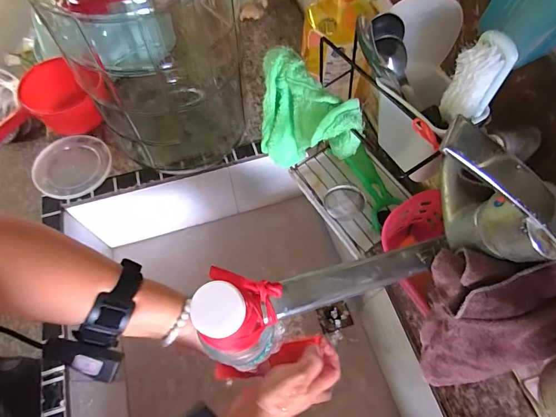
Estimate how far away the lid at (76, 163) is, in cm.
63.4
